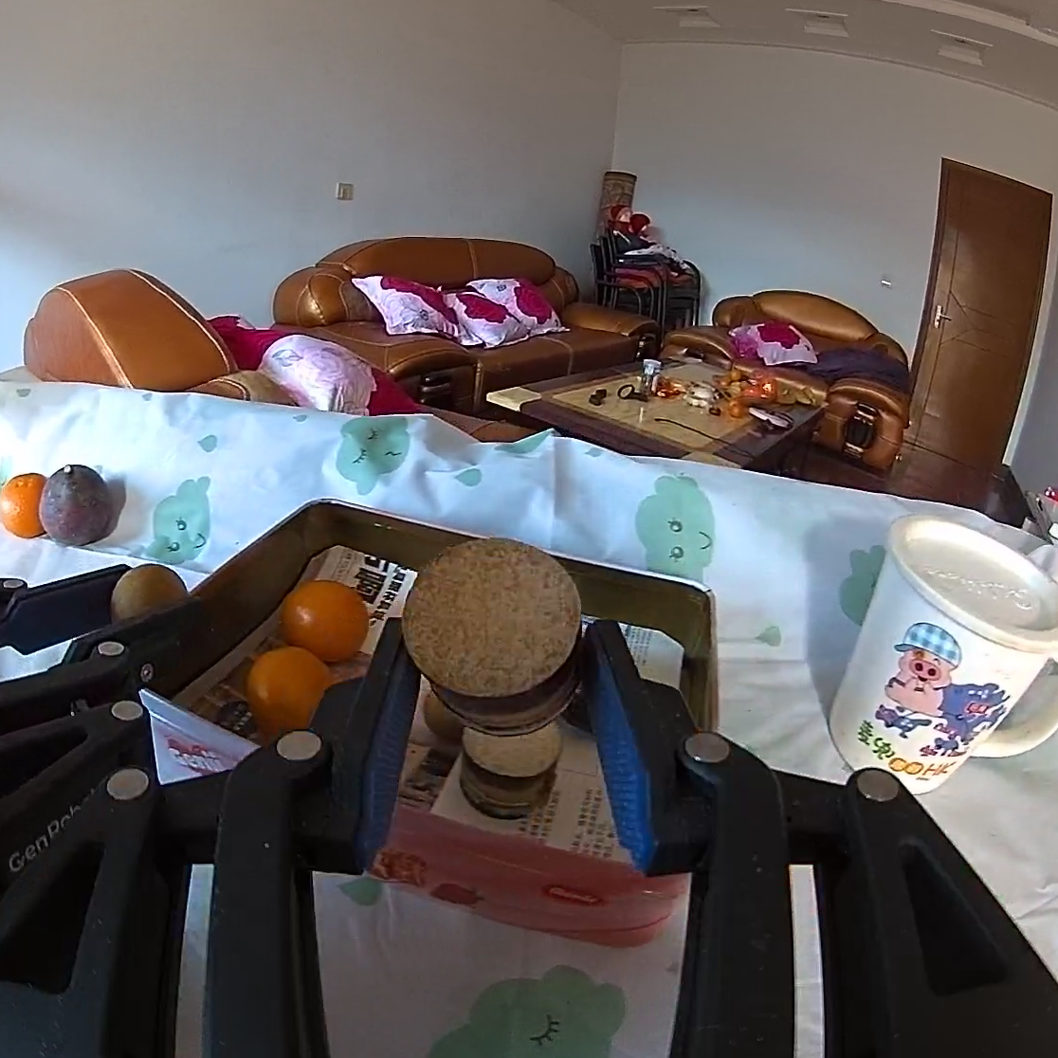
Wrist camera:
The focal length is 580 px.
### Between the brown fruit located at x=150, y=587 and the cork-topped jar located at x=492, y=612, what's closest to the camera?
The nearer to the camera, of the brown fruit located at x=150, y=587 and the cork-topped jar located at x=492, y=612, is the cork-topped jar.

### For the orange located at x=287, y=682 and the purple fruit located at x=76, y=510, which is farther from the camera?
From the camera's viewpoint, the farther of the orange located at x=287, y=682 and the purple fruit located at x=76, y=510 is the purple fruit.

